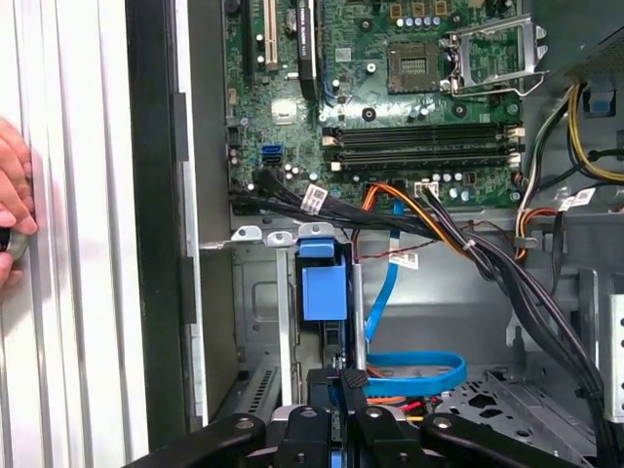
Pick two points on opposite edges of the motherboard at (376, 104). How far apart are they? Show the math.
Real size ≈ 24.6 cm
Edges: (226, 104), (521, 104)
Size in the image = 521 - 226 = 295 px
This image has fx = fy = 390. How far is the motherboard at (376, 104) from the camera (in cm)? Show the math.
Depth = focal length × real size / size in the image = 390 × 24.6 / 295 = 32.5 cm
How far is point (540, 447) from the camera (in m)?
0.231
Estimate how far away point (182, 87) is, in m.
0.179
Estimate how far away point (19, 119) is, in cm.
36.0
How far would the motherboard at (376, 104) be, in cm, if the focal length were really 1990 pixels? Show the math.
Depth = focal length × real size / size in the image = 1990 × 24.6 / 295 = 165.9 cm
